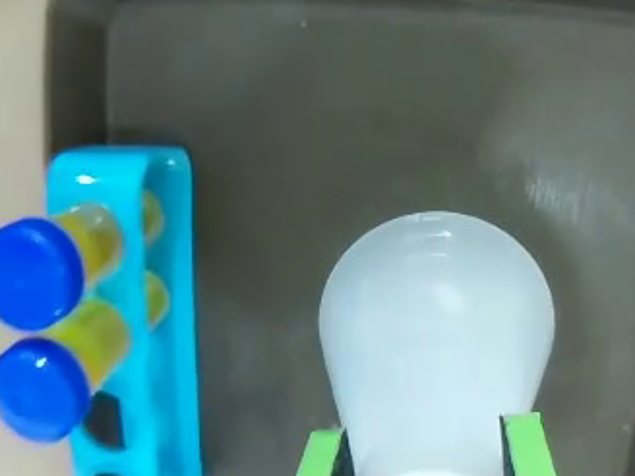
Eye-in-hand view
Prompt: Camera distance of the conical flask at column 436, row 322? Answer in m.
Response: 0.188 metres

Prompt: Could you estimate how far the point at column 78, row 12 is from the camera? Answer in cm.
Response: 27.8 centimetres

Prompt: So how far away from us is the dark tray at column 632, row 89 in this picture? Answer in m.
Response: 0.272 metres

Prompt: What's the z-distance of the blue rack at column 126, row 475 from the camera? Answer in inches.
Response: 10.9 inches

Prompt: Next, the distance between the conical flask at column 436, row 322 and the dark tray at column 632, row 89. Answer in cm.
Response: 15.6 centimetres

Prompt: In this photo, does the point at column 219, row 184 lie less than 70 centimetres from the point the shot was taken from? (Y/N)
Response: Y

